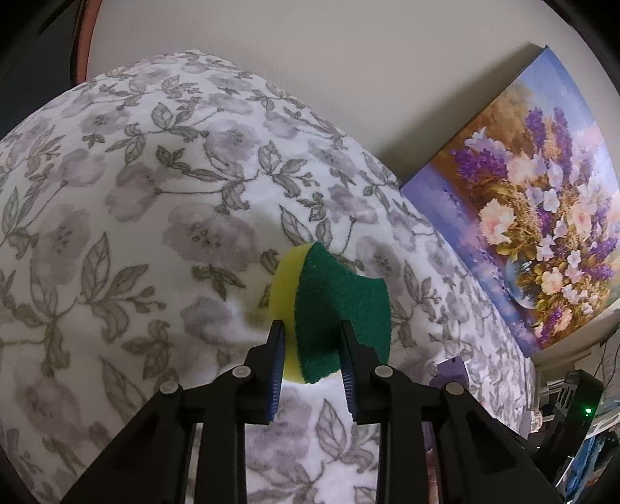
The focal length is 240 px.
Is the spot at pixel (x=481, y=333) at less than 100mm from the camera? No
Say the depth of the spot at pixel (x=288, y=211). Answer in a sentence. That's 215mm.
the camera and the spot at pixel (x=259, y=327) less than 360mm apart? Yes
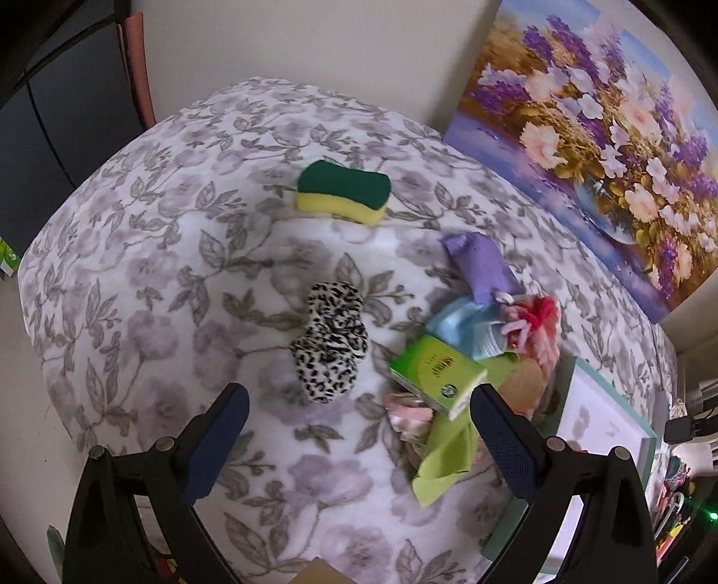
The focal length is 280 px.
Is the spot at pixel (x=256, y=479) at less than 400mm from the camera? Yes
Say the depth of the spot at pixel (x=549, y=219). Answer in a sentence. That's 362mm.
the camera and the spot at pixel (x=268, y=221) less than 170mm apart? No
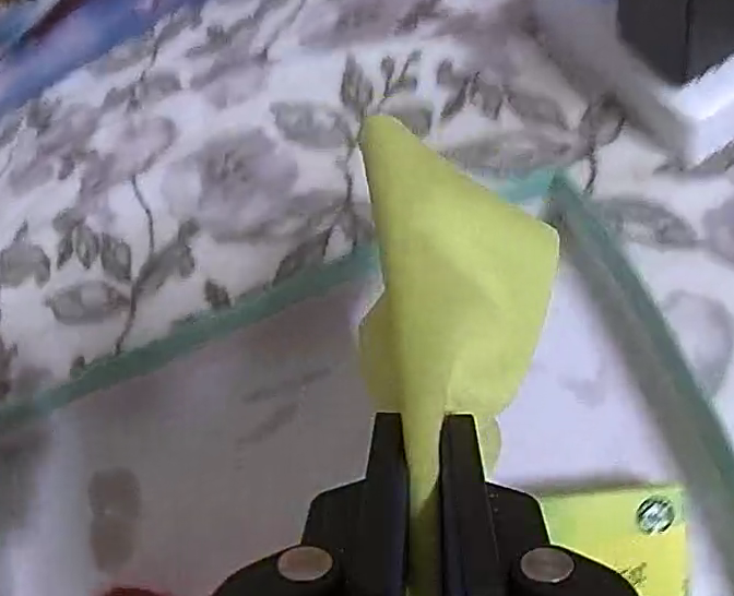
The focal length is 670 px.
Is the spot at pixel (x=247, y=585) at less than 180mm from the camera? Yes
Say the depth of the spot at pixel (x=603, y=326). Answer in a sentence. That's 228mm.
the camera and the spot at pixel (x=81, y=276) less than 590mm apart? Yes
